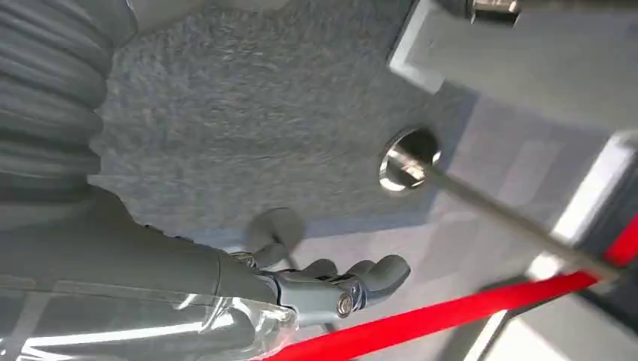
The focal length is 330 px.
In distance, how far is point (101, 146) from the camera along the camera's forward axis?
981 mm

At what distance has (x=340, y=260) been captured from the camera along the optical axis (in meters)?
1.879
